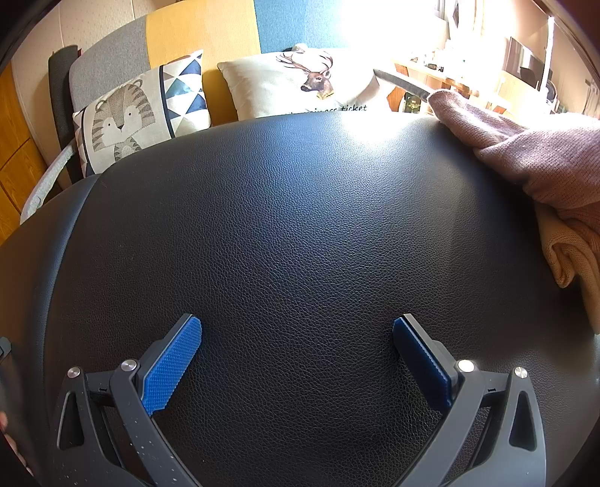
1. which one is more distant the surface at (166, 313) or the surface at (405, 403)
The surface at (166, 313).
2. Which is the far one, the surface at (178, 398) or the surface at (130, 326)?
The surface at (130, 326).
3. The surface at (209, 195) closer than 30cm to the lens? (yes/no)
Yes.
4. Checking: how far is the surface at (148, 190) from my camera right now?
19.2cm.
5. So how far away from us is the surface at (407, 174) in this picture?
18.8cm.
6. The surface at (405, 403) to the surface at (407, 174), how far?
18.5cm.
